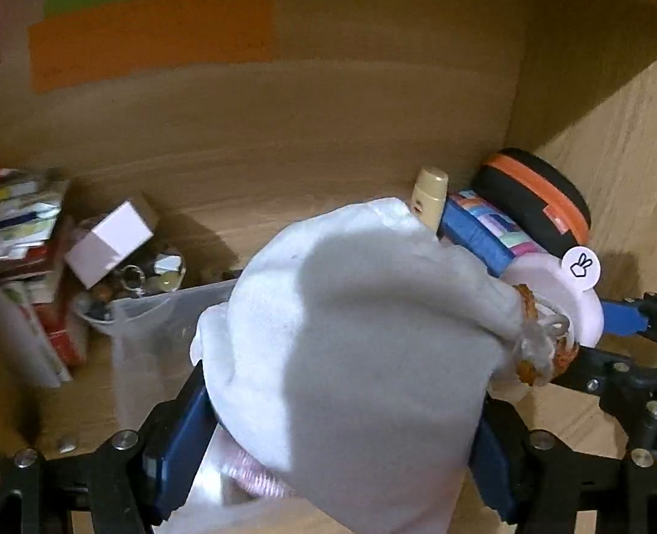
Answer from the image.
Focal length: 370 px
distance from camera to the white cloth drawstring pouch at (353,362)?

0.085 m

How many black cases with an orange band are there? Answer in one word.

One

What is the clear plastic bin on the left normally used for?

Storing or organizing small items

Camera-to-spot at (555,3) range?

0.297 m

Is the spot at (616,465) at a shallower depth than the point at (577,296)? Answer yes or no.

Yes

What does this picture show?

A white cloth bag is between black gripper fingers inside a wooden compartment, with assorted small items around it.

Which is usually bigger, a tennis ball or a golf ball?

A tennis ball is bigger than a golf ball.

